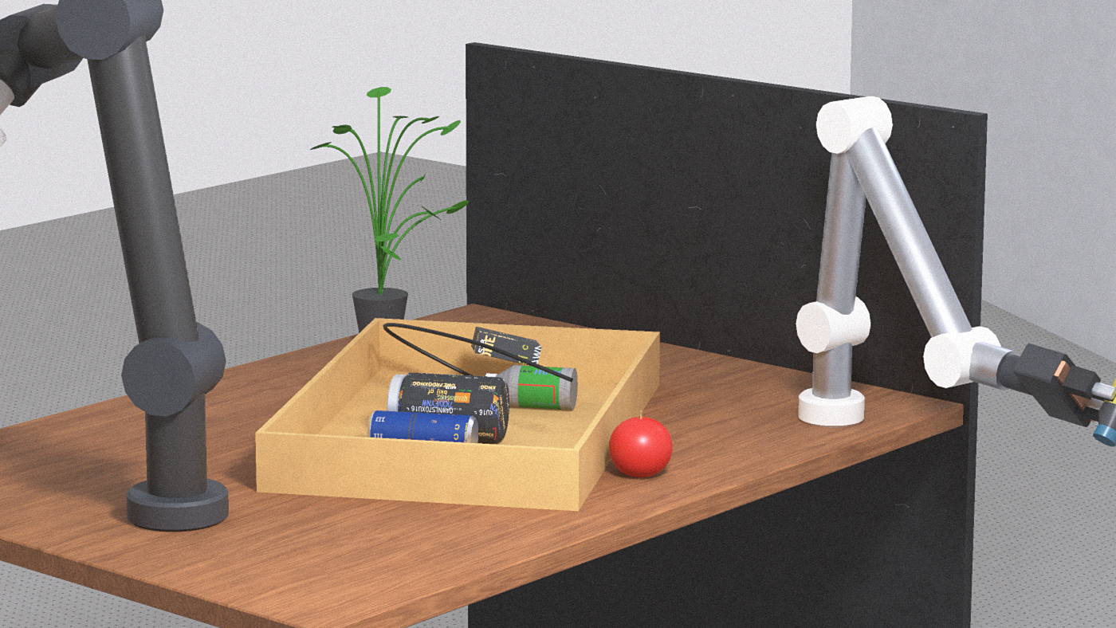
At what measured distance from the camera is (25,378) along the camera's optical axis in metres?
7.890

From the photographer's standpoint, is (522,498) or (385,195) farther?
(385,195)

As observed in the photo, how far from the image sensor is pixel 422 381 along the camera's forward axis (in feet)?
14.011

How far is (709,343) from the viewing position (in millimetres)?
4757

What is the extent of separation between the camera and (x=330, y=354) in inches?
186.72

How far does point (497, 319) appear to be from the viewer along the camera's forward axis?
494.9cm

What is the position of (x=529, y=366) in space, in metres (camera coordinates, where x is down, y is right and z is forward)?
(0.070, -0.038, 4.441)

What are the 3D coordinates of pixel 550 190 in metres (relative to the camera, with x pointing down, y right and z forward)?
(-0.181, -0.011, 4.901)

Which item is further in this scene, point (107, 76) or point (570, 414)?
point (570, 414)

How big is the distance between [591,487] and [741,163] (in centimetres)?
73.9

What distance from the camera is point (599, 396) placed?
14.800 ft

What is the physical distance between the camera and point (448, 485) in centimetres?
403.3

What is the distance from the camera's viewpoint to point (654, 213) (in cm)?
478.0

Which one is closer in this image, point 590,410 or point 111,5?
point 111,5

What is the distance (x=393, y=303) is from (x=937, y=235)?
80.1 cm

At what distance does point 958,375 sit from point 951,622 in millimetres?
572

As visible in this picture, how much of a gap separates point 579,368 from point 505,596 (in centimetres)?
64.0
